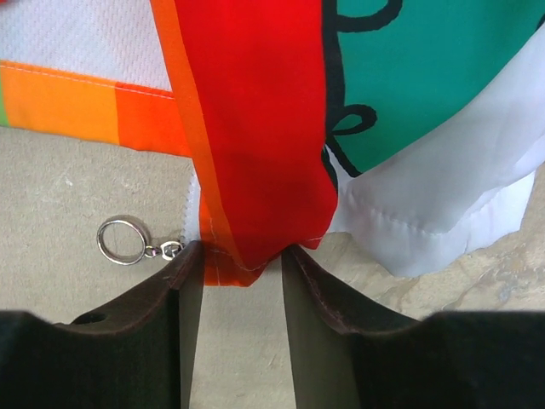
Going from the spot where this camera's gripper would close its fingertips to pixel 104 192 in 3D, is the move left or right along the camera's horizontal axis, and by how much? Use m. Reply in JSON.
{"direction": "left", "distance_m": 0.053}

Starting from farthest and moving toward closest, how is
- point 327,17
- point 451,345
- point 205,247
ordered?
point 205,247 > point 327,17 > point 451,345

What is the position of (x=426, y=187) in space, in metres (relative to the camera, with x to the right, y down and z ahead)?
(0.046, -0.005, 0.115)

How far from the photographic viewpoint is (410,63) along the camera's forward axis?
3.36 inches

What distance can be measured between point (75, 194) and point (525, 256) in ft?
0.627

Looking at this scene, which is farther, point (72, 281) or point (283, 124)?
point (72, 281)

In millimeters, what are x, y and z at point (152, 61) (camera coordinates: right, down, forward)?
(-40, -47, 120)

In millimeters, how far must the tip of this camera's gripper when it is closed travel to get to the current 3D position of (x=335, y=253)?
40

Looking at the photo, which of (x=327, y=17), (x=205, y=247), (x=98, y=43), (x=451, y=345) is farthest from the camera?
(x=205, y=247)

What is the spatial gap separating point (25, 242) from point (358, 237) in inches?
5.31

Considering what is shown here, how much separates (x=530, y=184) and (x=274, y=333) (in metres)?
0.122

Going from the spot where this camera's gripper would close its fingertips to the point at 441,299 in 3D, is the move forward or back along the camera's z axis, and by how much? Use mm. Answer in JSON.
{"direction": "forward", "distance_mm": 25}

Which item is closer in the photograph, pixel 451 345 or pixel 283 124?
pixel 451 345

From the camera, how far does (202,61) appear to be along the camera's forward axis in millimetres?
86

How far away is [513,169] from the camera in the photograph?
4.37 inches

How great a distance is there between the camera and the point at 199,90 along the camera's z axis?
0.092m

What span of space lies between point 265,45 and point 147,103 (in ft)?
0.196

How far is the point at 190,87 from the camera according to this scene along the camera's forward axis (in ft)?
0.304

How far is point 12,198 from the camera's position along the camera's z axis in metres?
0.137

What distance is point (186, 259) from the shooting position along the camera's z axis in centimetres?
11.7

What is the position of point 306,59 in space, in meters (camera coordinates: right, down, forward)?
(0.007, -0.032, 0.083)

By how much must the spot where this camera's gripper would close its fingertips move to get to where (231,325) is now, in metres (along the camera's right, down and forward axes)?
(-0.007, 0.038, 0.021)

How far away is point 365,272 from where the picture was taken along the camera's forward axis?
0.538 feet

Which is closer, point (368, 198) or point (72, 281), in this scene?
point (368, 198)

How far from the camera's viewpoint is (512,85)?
9.2 cm

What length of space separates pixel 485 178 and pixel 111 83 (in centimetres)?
12.1

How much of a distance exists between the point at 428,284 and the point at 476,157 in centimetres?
8.2
